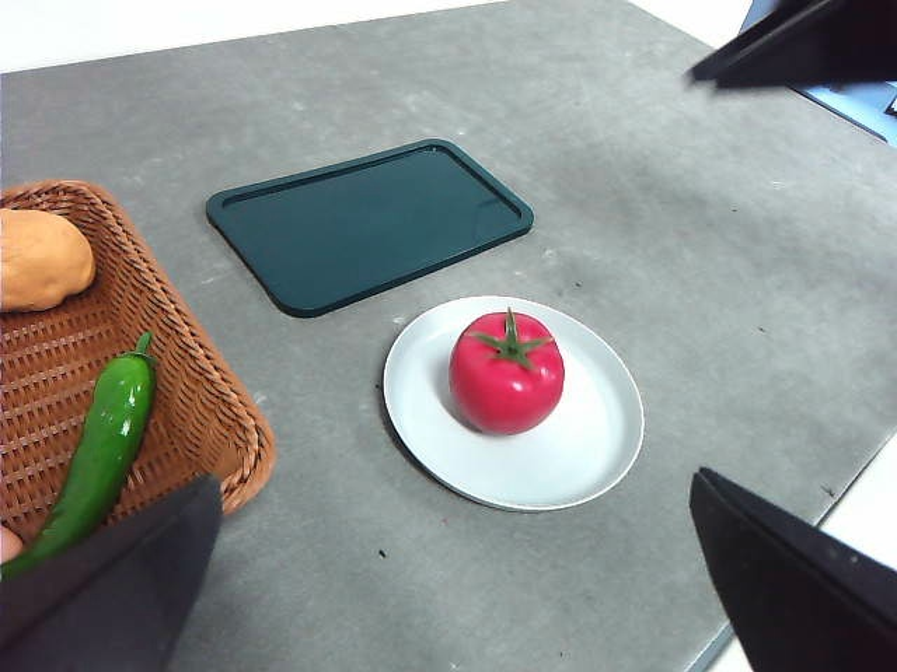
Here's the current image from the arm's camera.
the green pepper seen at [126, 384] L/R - left
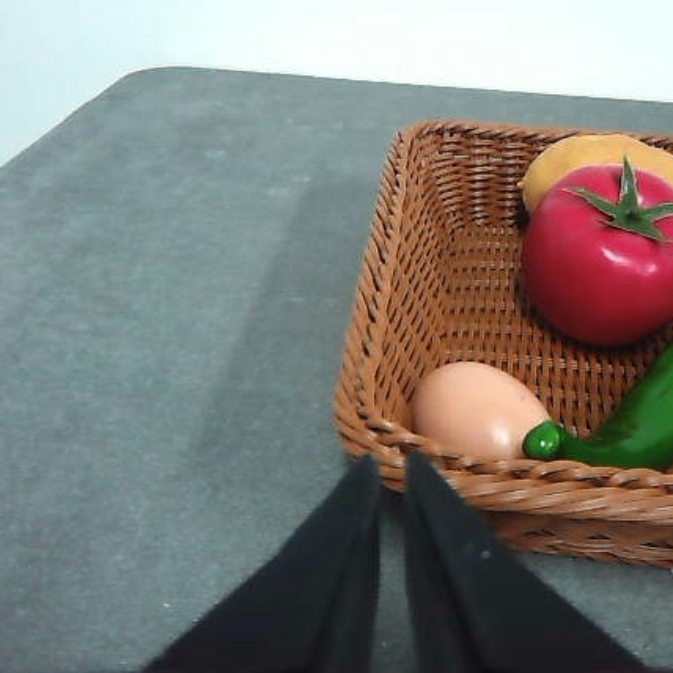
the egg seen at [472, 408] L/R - right
